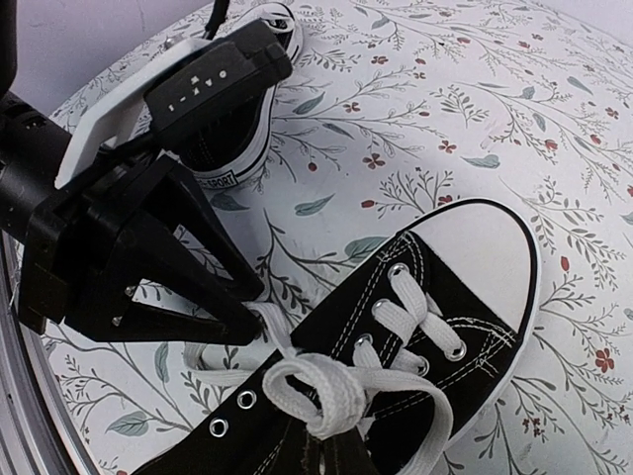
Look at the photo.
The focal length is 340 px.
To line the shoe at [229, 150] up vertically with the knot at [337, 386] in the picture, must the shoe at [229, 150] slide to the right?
Yes
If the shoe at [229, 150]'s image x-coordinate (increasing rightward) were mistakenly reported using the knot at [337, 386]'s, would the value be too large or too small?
Too large
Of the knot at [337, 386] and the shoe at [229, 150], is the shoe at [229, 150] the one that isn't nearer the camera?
Yes
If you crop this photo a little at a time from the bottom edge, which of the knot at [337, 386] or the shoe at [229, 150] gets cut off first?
The knot
